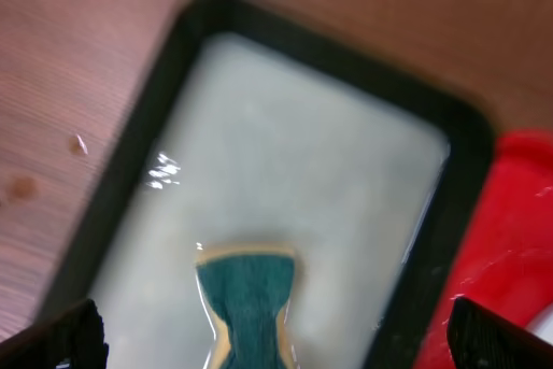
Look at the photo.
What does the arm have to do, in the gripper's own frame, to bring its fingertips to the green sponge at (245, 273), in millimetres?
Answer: 15 left; 45 down; 75 forward
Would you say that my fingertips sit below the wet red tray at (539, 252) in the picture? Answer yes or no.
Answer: yes
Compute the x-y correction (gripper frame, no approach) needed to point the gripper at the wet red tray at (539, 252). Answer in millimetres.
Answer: 172 right; 60 down
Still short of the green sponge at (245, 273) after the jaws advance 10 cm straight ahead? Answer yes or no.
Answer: no
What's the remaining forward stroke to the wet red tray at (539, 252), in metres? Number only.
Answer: 0.115
